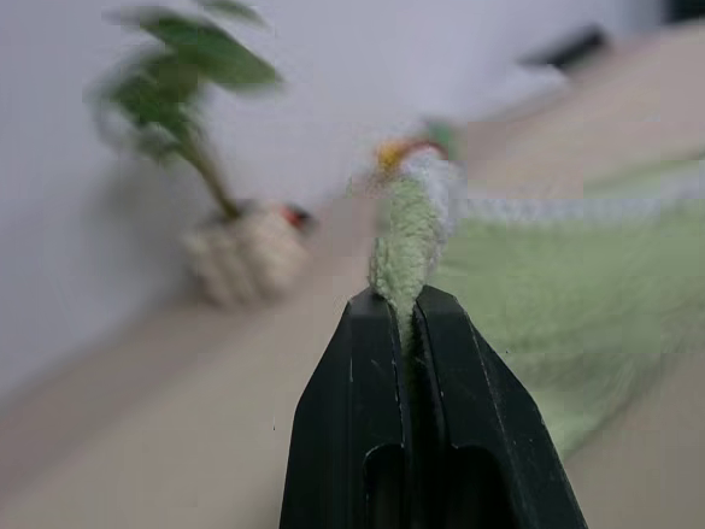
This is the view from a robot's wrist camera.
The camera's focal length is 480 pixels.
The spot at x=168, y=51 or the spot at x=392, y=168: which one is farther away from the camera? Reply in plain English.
Between the spot at x=168, y=51 and the spot at x=392, y=168, the more distant from the lens is the spot at x=392, y=168.
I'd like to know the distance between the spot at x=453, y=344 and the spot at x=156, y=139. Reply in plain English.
A straight line from the spot at x=453, y=344 to the spot at x=156, y=139 would be 0.405 metres long.
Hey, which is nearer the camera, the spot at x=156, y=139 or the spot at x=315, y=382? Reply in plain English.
Looking at the spot at x=156, y=139 and the spot at x=315, y=382, what sits nearer the lens is the spot at x=315, y=382.
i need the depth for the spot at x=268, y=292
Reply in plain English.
The spot at x=268, y=292 sits 0.468 metres from the camera.
